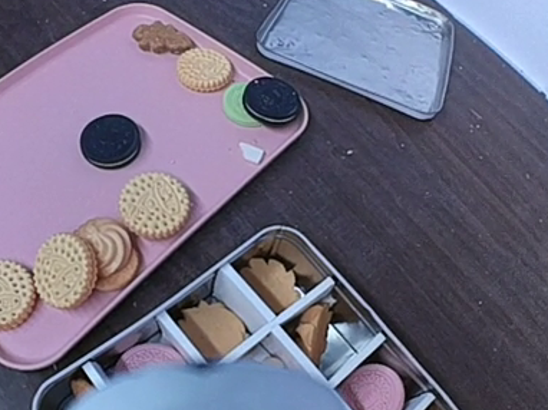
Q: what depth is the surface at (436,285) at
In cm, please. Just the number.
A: 35.0
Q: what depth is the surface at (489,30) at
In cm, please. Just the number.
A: 55.3
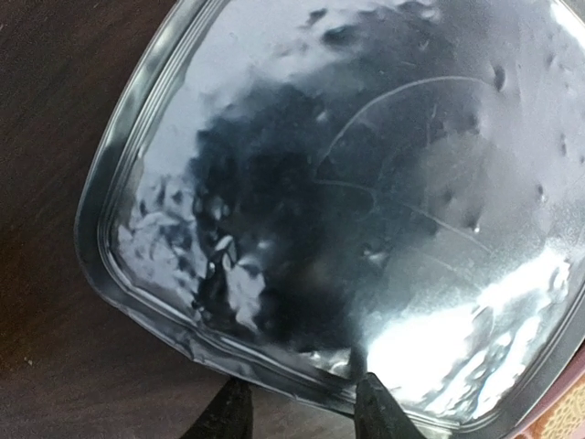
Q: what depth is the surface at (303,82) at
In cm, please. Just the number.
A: 7.7
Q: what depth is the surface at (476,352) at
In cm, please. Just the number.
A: 9.1
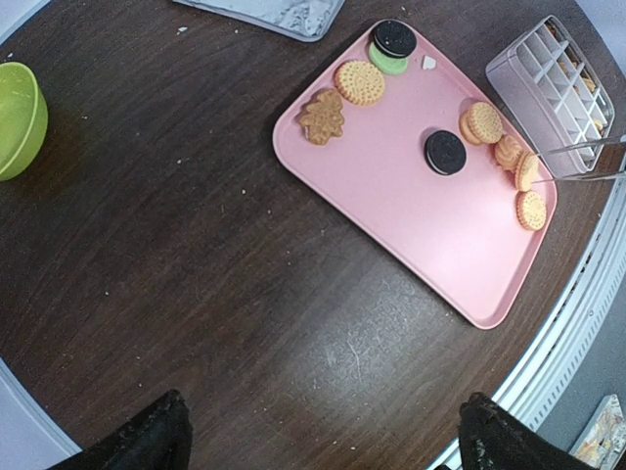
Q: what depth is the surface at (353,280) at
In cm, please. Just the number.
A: 29.2
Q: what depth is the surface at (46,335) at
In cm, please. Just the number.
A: 22.3
